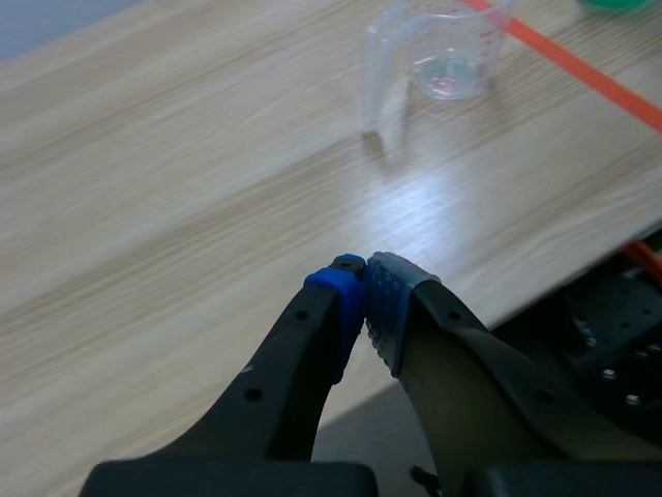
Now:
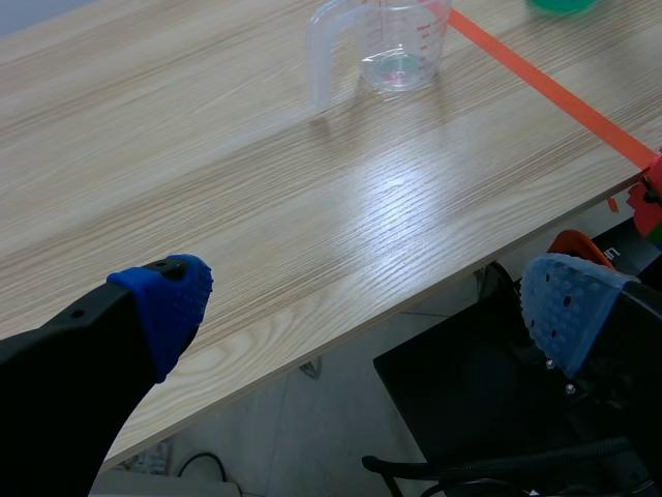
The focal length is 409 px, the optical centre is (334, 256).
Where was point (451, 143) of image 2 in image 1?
[515, 154]
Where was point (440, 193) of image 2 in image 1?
[510, 208]
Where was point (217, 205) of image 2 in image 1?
[274, 227]
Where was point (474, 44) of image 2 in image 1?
[526, 45]
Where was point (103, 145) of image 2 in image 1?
[145, 165]
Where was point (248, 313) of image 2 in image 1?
hidden
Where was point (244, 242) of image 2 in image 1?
[308, 266]
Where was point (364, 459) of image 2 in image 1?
[413, 472]
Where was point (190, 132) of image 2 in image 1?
[235, 148]
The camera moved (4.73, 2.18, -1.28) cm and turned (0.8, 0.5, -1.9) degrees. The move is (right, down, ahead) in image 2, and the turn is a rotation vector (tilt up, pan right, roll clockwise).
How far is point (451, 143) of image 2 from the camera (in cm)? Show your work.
Same point in image 1: (515, 154)
Lens distortion: small
Corrected for the turn = (515, 154) rotated by (-0.8, -0.5, 1.9) degrees = (513, 166)
Disparity in x = 513 - 451 = 62 px
Pixels from centre = 513 - 334 = 179 px
Depth = (focal length * move right - pixels from centre * move ahead) / disparity = (409 * 4.73 - 179 * (-1.28)) / 62 = (1934.57 - (-229.12)) / 62 = 2163.69 / 62 = 34.9 cm
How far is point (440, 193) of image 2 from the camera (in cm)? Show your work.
Same point in image 1: (510, 208)
Lens distortion: small
Corrected for the turn = (510, 208) rotated by (-0.8, -0.5, 1.9) degrees = (507, 220)
Disparity in x = 507 - 440 = 67 px
Pixels from centre = 507 - 334 = 173 px
Depth = (focal length * move right - pixels from centre * move ahead) / disparity = (409 * 4.73 - 173 * (-1.28)) / 67 = (1934.57 - (-221.44)) / 67 = 2156.01 / 67 = 32.2 cm
